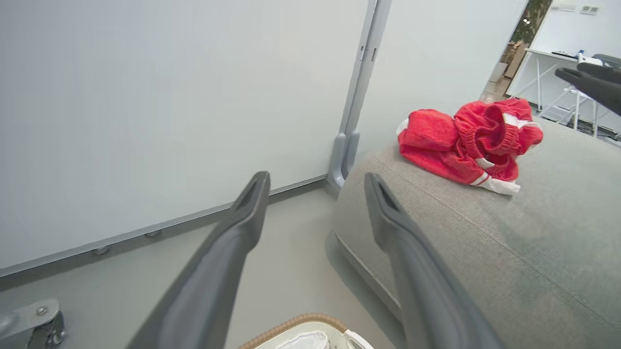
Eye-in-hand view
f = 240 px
Q: Give me the direct distance from the spot at pixel (x=147, y=112) to the spot at pixel (x=454, y=154). [centimeters] Digits only.
A: 55.2
Q: If I drew a straight line from the spot at pixel (x=100, y=232) to the spot at pixel (x=195, y=153), how long would it be (centimeters)? Digits only.
A: 25.8
Q: How far from the camera would you say the spot at pixel (x=454, y=154) is (centimeters)? Digits only.
A: 40.1
Q: depth check: the spot at pixel (x=340, y=240) vs the spot at pixel (x=147, y=112), which is farther
A: spot at pixel (x=340, y=240)
Q: Which is nearer to the camera, would you say: the spot at pixel (x=106, y=17) or the spot at pixel (x=171, y=157)?
A: spot at pixel (x=106, y=17)
Q: The spot at pixel (x=106, y=17) is how far from the spot at pixel (x=171, y=157) (centimeters)? Digits only.
A: 26.0
Q: Say the depth of the spot at pixel (x=100, y=232). [centimeters] Digits only.
A: 47.9
